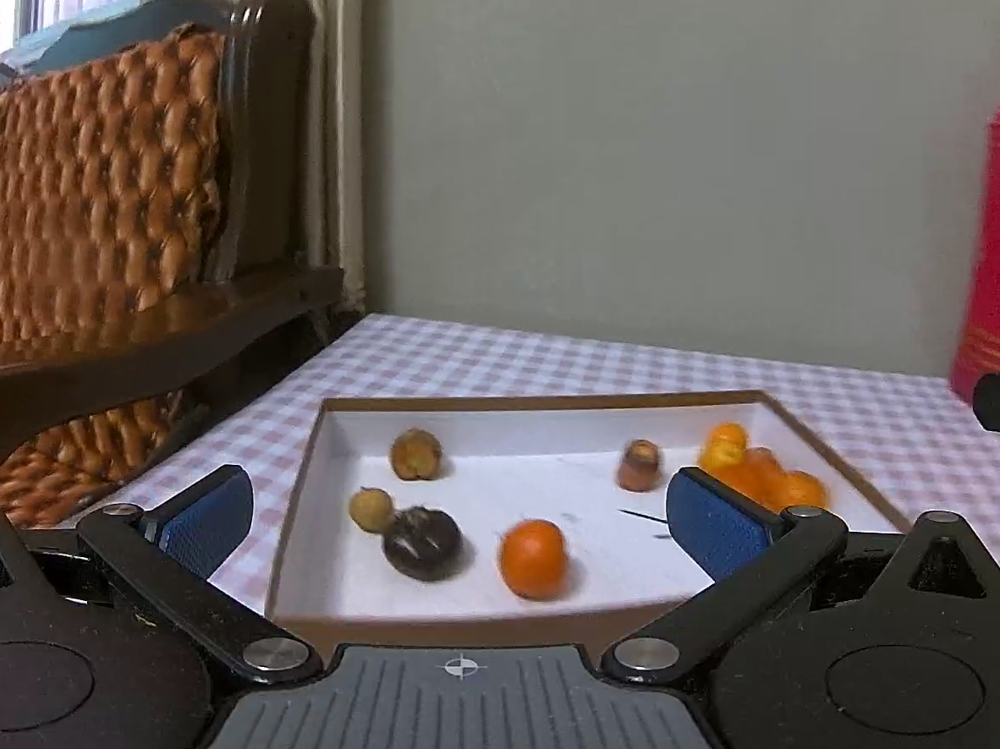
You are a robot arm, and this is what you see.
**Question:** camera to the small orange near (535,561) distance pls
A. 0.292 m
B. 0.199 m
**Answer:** A. 0.292 m

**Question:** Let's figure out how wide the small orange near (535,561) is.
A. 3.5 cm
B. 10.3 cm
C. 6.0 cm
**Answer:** A. 3.5 cm

